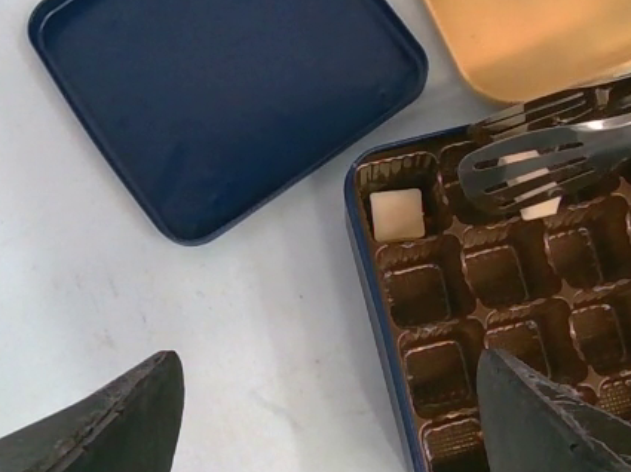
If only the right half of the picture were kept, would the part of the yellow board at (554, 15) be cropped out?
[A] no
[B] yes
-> A
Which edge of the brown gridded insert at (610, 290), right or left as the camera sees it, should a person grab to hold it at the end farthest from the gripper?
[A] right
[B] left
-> A
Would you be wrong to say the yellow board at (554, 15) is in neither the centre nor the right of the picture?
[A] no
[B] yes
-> B
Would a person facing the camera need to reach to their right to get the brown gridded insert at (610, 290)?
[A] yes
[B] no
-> B
